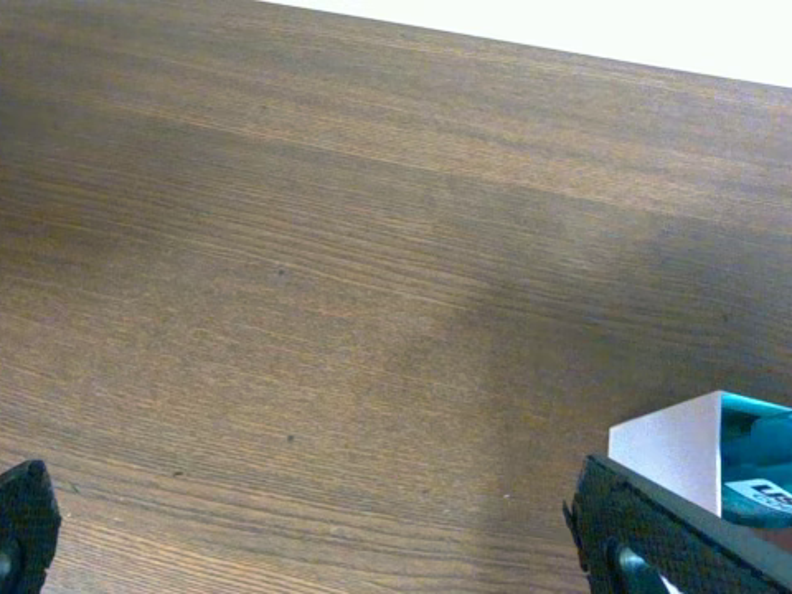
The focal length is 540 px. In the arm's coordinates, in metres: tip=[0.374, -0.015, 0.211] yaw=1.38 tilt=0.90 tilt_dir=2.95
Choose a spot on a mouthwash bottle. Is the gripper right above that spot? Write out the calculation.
Mouthwash bottle: pixel (786, 459)
Where the gripper would land: (316, 529)
Gap right in the image: about 0.185 m
Gap up in the image: about 0.023 m
Image right, in the arm's axes = (cos(yaw), sin(yaw)) = (cos(1.38), sin(1.38)) = (0.190, 0.982)
Image up, in the arm's axes = (-sin(yaw), cos(yaw)) = (-0.982, 0.190)
Move = gap right * image right + gap up * image up = 0.185 * (0.190, 0.982) + 0.023 * (-0.982, 0.190) = (0.013, 0.186) m
Target = tip + move = (0.374, -0.015) + (0.013, 0.186) = (0.387, 0.171) m
Distance to move = sqrt(0.013^2 + 0.186^2) = 0.186 m
Lined up (within 0.02 m)? 0.186 >= 0.02, so no
